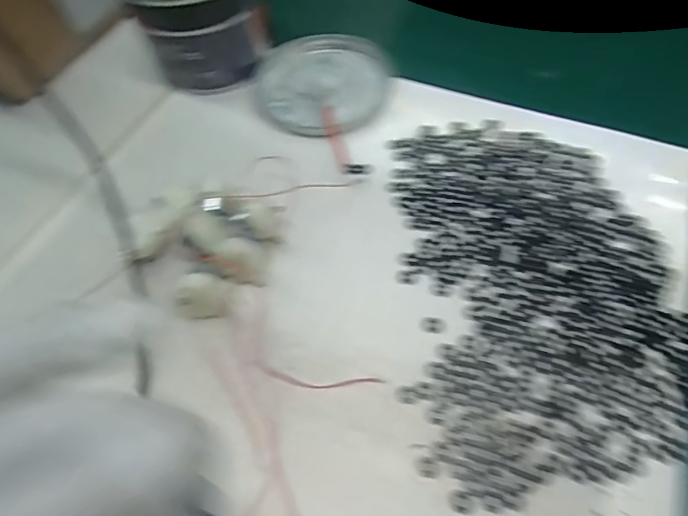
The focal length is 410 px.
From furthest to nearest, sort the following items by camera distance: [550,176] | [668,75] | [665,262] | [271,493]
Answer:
1. [668,75]
2. [550,176]
3. [665,262]
4. [271,493]

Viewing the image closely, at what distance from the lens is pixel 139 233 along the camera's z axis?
0.941ft

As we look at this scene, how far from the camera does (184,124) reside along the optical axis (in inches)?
15.07

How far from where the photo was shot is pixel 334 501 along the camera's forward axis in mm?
225

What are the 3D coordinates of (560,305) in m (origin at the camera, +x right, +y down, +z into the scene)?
(0.147, 0.032, 0.276)

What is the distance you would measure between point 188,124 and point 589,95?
35.23 inches

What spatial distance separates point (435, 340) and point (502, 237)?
0.320ft

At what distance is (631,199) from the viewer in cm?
31.4

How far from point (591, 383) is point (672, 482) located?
0.196 feet

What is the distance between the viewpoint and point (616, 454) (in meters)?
0.230

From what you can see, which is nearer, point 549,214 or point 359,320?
point 359,320

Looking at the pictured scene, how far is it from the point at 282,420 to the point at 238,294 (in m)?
0.092

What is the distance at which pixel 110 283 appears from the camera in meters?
0.281

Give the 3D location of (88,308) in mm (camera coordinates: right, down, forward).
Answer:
(-172, 34, 273)

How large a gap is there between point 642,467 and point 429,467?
0.117m

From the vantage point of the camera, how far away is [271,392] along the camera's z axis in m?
0.255

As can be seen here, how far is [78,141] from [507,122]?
13.39 inches

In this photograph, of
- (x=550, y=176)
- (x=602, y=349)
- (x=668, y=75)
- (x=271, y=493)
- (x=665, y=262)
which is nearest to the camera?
(x=271, y=493)

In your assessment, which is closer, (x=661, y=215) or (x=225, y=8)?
(x=661, y=215)

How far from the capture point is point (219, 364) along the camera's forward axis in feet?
0.863

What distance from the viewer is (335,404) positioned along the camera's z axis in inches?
9.85

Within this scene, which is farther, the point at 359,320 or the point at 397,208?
the point at 397,208

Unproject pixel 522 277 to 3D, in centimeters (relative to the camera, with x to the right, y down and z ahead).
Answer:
(12.7, 1.4, 28.8)
